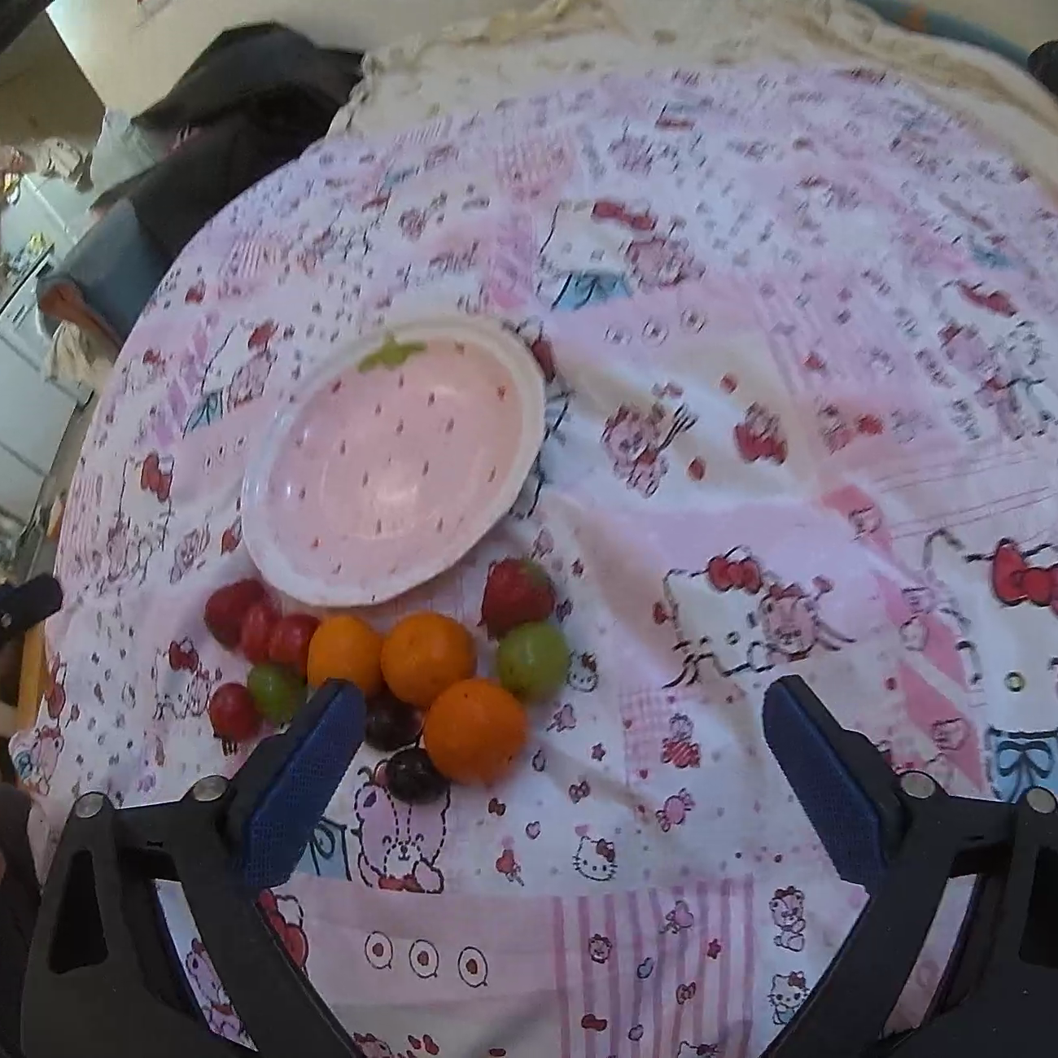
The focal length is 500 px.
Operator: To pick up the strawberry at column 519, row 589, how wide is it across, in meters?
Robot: 0.033 meters
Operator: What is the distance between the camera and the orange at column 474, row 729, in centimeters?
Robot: 17.5 centimeters
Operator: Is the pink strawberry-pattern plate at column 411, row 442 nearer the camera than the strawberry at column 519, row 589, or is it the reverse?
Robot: the strawberry
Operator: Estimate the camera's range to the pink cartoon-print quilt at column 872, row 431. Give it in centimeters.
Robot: 20.2 centimeters
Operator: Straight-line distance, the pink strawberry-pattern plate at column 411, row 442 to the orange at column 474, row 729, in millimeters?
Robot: 183 millimeters
